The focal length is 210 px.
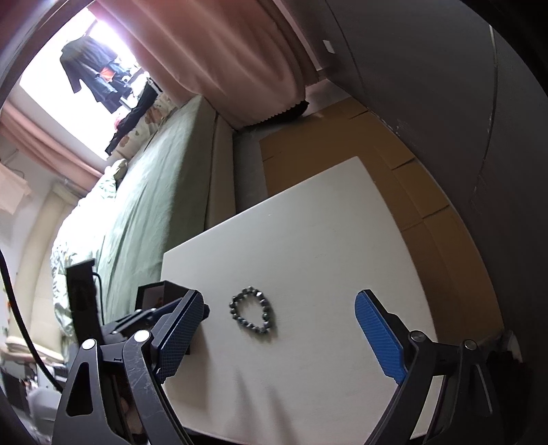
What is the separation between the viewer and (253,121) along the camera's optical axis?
49.57 inches

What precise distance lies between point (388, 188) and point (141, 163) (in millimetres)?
1340

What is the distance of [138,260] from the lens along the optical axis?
1.620 ft

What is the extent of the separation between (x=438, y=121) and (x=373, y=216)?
1.613 ft

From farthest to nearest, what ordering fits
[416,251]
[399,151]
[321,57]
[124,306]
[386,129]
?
1. [321,57]
2. [386,129]
3. [399,151]
4. [416,251]
5. [124,306]

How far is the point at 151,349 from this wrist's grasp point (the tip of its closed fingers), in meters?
0.083

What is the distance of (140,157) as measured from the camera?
1192mm

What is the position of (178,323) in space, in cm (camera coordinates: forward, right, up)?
(8.1, -4.4, -3.9)

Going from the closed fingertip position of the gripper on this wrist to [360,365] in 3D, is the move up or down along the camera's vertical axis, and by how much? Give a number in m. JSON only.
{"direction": "down", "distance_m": 0.091}

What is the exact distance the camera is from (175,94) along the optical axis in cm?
113.3

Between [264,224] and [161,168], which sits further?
[161,168]

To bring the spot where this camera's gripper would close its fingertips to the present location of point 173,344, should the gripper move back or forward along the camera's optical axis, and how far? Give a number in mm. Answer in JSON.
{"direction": "back", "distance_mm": 56}

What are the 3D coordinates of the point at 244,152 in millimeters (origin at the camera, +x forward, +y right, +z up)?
(1288, -217, 540)

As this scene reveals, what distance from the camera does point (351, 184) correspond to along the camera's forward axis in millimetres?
264

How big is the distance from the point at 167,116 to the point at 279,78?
95.8 centimetres

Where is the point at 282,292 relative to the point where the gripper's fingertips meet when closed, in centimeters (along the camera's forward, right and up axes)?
(12.1, 0.5, -3.3)

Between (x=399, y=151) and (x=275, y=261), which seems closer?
(x=275, y=261)

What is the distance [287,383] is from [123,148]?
2112mm

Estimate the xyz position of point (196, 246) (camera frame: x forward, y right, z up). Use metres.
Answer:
(0.375, -0.151, -0.021)

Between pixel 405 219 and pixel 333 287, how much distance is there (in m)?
0.550

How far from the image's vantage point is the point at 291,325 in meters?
0.226

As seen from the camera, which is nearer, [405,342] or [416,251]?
[405,342]

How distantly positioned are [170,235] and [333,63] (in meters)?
1.277

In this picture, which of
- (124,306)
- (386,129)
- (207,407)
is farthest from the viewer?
(386,129)

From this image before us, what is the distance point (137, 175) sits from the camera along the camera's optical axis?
38.27 inches

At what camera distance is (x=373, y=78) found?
0.632 m

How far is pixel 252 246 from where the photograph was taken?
30.7 cm
